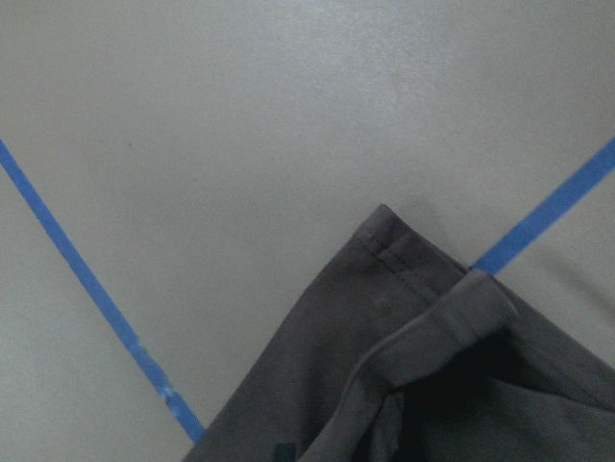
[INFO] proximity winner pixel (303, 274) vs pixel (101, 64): pixel (303, 274)
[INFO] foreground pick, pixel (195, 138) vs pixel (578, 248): pixel (578, 248)
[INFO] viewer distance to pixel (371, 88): 0.228 meters
